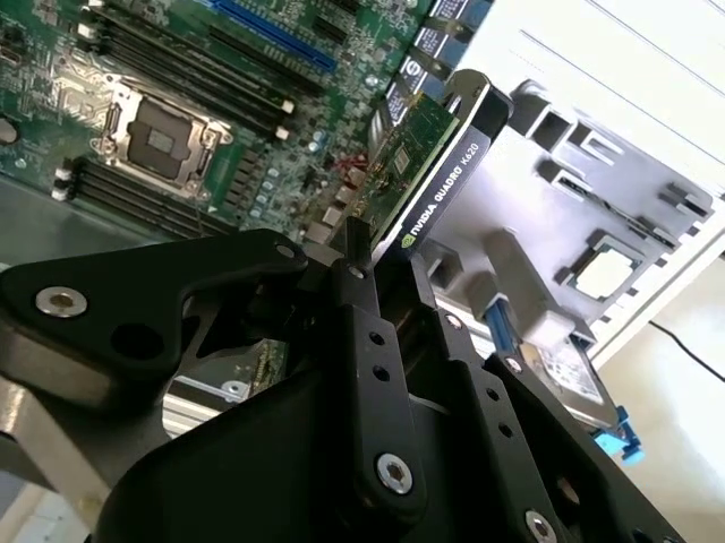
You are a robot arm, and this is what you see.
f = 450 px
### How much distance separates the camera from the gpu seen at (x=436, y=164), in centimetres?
12.6 centimetres

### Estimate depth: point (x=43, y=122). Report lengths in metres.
0.353 metres

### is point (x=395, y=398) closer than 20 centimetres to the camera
yes

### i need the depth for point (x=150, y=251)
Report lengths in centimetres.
8.4 centimetres

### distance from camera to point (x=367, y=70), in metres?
0.335 metres

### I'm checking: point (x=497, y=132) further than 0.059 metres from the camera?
yes

